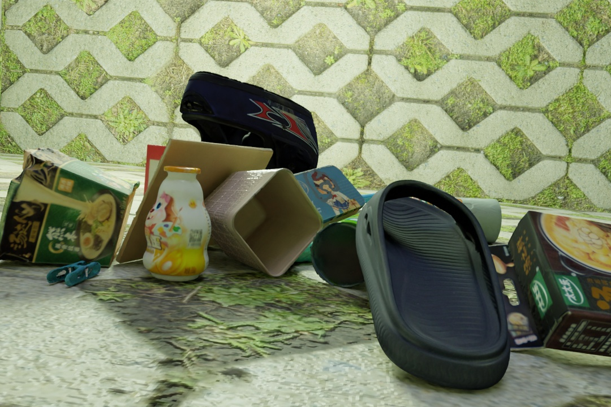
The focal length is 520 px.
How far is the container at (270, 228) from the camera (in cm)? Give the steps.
Endpoints: (223, 181), (298, 256)
True size ≈ 12.1 cm
Apparent size = √((298 - 223)² + (256 - 181)²) = 106 px
Depth = focal length × true size / apparent size = 520 × 12.1 / 106 = 59.4 cm
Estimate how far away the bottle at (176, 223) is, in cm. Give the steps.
Endpoints: (181, 166), (174, 281)
True size ≈ 11.1 cm
Apparent size = √((181 - 174)² + (281 - 166)²) = 115 px
Depth = focal length × true size / apparent size = 520 × 11.1 / 115 = 50.2 cm
